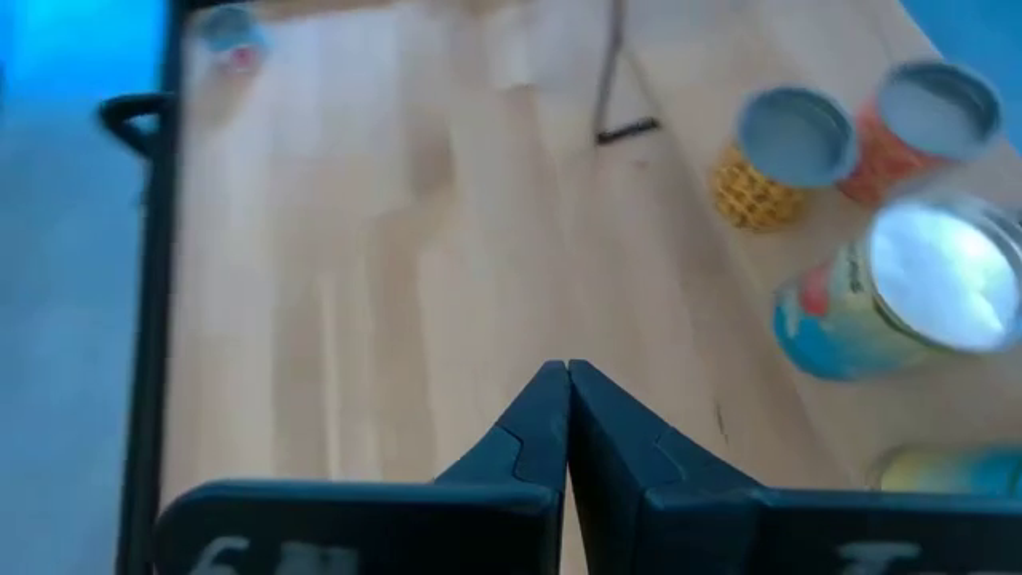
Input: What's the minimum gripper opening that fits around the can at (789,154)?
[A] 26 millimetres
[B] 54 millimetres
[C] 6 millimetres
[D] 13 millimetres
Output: B
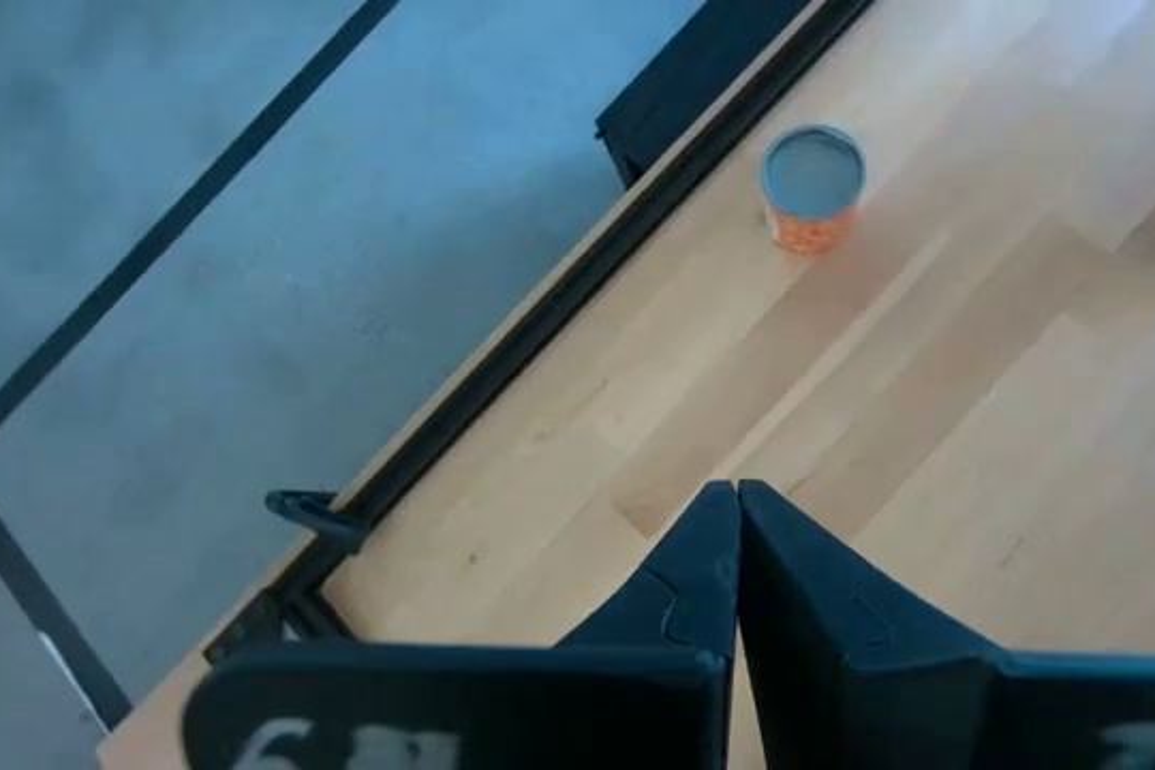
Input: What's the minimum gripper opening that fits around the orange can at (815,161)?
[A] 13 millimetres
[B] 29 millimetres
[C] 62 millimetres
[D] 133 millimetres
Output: C
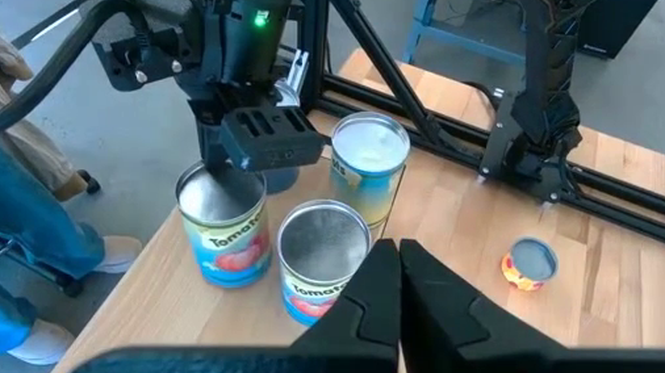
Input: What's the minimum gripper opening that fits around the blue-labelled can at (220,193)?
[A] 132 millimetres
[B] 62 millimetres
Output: B
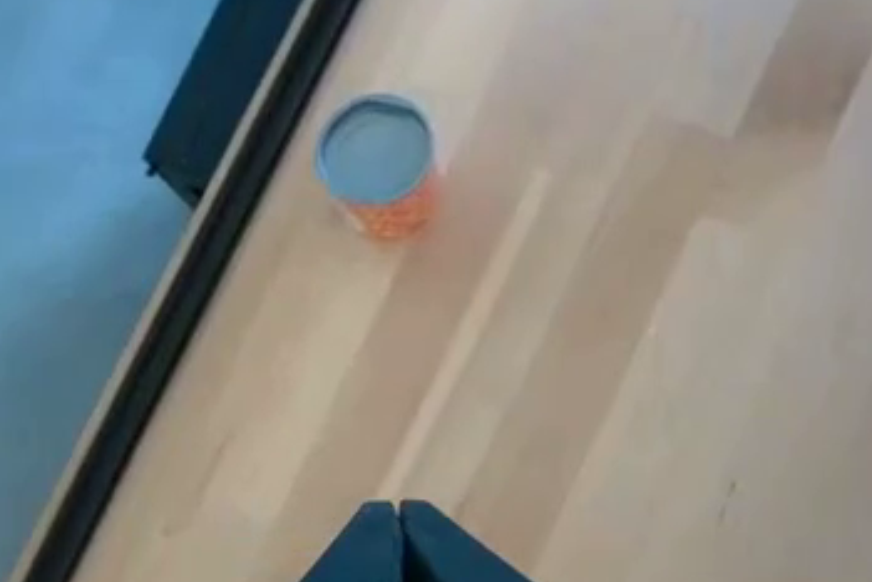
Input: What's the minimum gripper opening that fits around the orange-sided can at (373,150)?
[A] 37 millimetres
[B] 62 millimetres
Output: B
